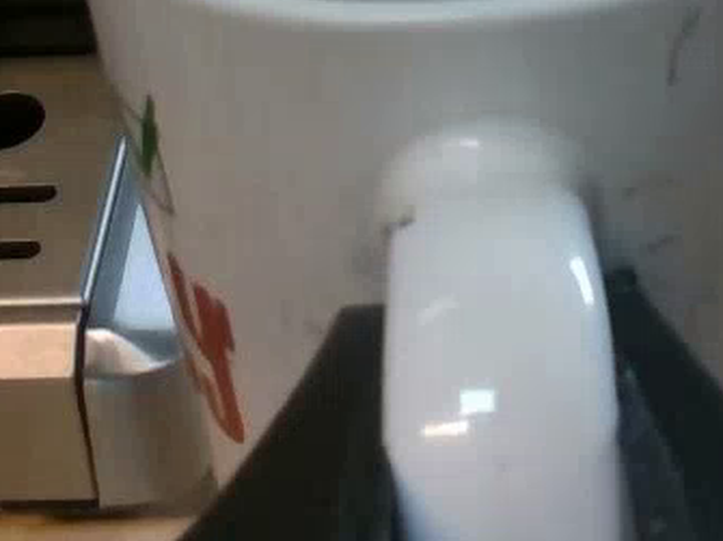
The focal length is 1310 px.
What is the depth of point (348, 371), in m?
0.093
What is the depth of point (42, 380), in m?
0.268
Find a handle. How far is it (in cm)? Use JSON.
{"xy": [501, 412], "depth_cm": 8.8}
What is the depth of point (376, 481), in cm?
8.4
